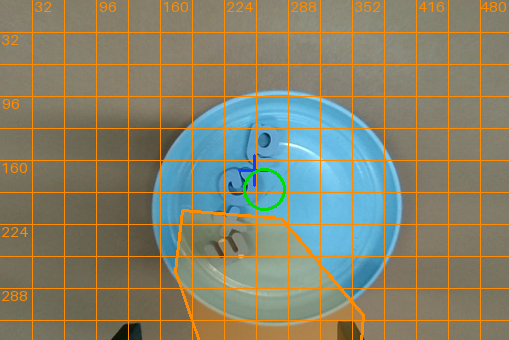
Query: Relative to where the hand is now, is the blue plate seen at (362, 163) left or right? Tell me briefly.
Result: The blue plate seen at (362, 163)? right.
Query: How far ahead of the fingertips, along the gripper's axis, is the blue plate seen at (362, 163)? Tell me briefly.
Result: Roughly 0.110 meters.
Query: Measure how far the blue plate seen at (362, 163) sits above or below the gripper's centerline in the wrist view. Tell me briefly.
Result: Looks like 0.082 meters up.
